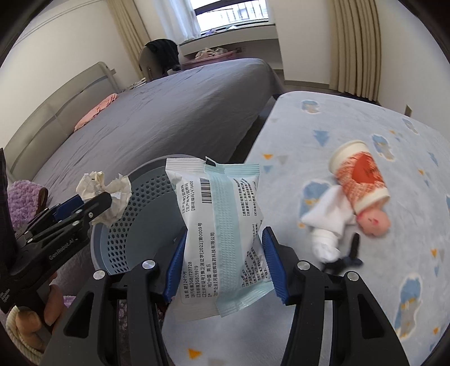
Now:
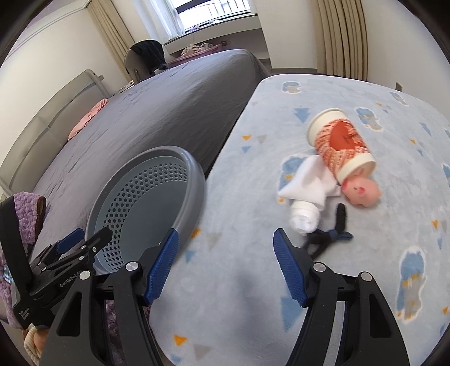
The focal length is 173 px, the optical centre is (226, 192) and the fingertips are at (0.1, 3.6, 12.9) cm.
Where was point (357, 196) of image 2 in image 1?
[371, 226]
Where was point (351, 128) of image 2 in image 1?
[372, 161]
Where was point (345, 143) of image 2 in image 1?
[366, 176]
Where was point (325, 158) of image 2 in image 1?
[345, 188]
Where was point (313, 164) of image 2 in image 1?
[335, 194]
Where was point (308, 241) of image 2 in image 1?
[325, 266]
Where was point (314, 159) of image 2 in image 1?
[336, 189]
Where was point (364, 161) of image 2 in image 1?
[381, 195]
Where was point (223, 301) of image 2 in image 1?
[241, 319]
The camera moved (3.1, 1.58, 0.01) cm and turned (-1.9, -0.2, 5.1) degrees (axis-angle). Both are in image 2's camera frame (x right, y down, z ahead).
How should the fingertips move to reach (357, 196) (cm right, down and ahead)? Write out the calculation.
Same point in image 1: (371, 226)
Lens distortion: too large to triangulate
Depth by eye: about 14.6 cm
Right of the camera: about 14.0 cm
Down from the camera: about 0.4 cm
Offset = (right, down, depth) - fingertips = (14.0, 0.4, 14.6) - (0.1, 3.6, 12.9) = (13.9, -3.2, 1.7) cm
Would closing now pinch that exact spot? no
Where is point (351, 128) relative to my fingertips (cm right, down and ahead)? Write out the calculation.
Same point in image 1: (372, 161)
Lens distortion: too large to triangulate
Depth by eye: about 15.3 cm
Right of the camera: about 14.7 cm
Down from the camera: about -7.5 cm
Offset = (right, down, depth) - fingertips = (14.7, -7.5, 15.3) - (0.1, 3.6, 12.9) = (14.6, -11.1, 2.4) cm
Would closing now pinch that exact spot? no
